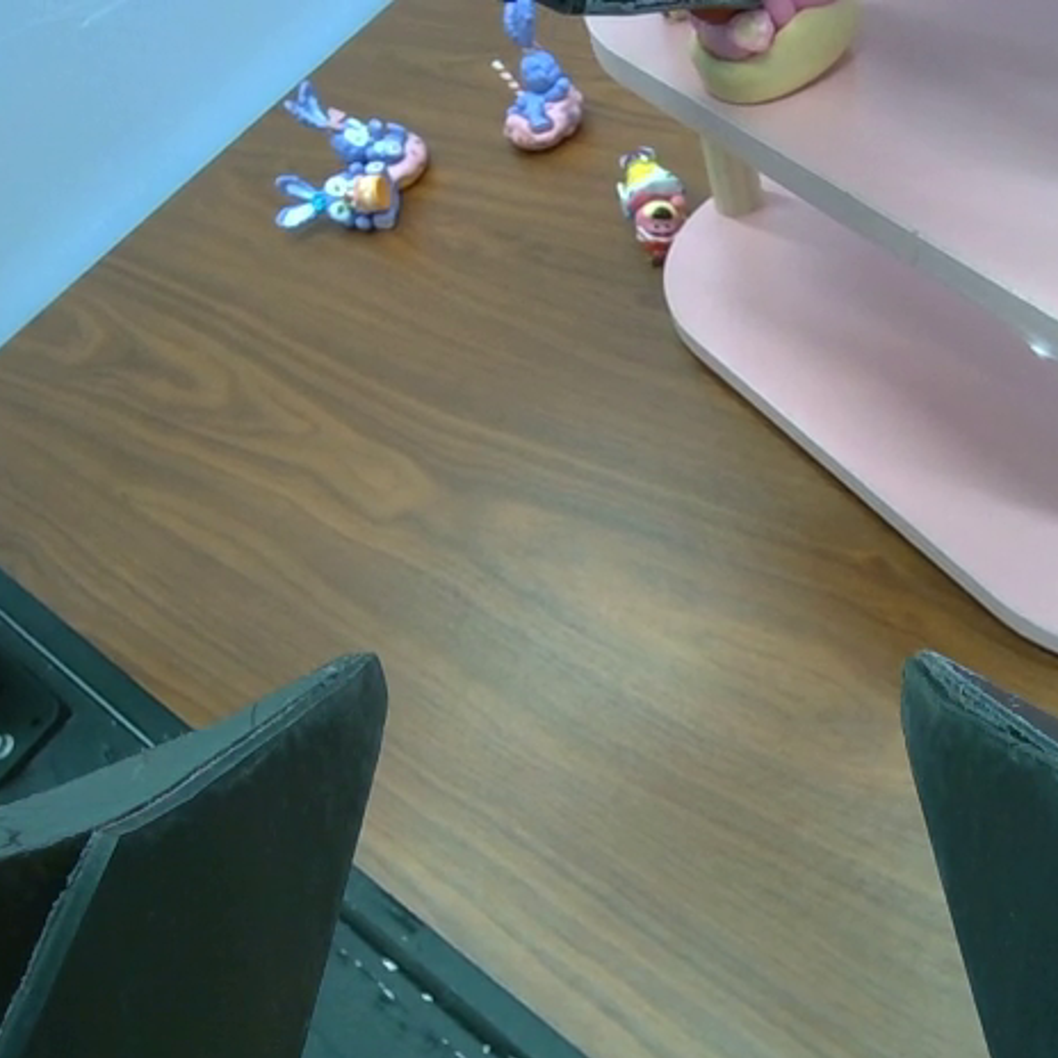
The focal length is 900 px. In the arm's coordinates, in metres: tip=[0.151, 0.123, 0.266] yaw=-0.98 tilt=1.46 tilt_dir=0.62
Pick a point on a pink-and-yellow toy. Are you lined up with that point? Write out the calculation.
Pink-and-yellow toy: at (764, 42)
Where the gripper would land, going straight down: (790, 943)
Error right in the picture ≈ 0.035 m (measured in the arm's xy plane; from this camera angle, the point appears left of the landing spot)
Error up in the picture ≈ 0.248 m
Picture right, in the arm's axes = (cos(yaw), sin(yaw)) = (cos(-0.98), sin(-0.98)) = (0.557, -0.830)
Picture up, in the arm's axes = (-sin(yaw), cos(yaw)) = (0.830, 0.557)
Move = error right * picture right + error up * picture up = 0.035 * (0.557, -0.830) + 0.248 * (0.830, 0.557) = (0.225, 0.109) m
Target = tip + move = (0.151, 0.123) + (0.225, 0.109) = (0.376, 0.232) m
Distance to move = sqrt(0.225^2 + 0.109^2) = 0.250 m
Lined up (within 0.02 m)? 0.250 >= 0.02, so no
